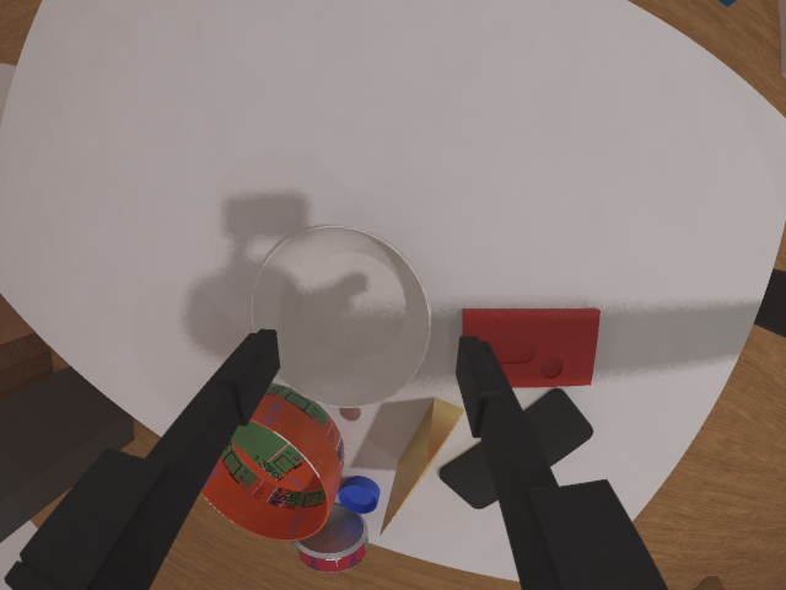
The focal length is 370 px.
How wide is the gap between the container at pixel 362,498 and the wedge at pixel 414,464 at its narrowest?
0.042 meters.
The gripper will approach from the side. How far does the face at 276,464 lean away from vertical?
90°.
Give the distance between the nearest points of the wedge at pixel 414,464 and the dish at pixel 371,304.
0.041 meters.
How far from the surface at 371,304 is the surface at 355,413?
0.114 meters.
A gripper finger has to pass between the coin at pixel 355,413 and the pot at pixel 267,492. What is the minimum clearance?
0.012 meters.
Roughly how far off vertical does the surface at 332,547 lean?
2°.
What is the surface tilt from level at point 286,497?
80°.
